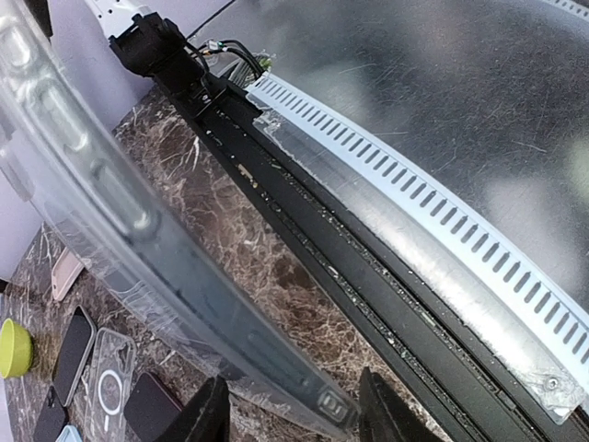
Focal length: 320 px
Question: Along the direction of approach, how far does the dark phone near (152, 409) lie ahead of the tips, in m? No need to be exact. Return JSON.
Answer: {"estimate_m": 0.10}

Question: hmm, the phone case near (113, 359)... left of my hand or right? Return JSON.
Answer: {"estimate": "left"}

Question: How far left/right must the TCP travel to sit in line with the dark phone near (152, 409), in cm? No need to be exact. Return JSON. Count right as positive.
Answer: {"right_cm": -14}

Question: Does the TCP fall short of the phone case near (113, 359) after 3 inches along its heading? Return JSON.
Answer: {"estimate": true}

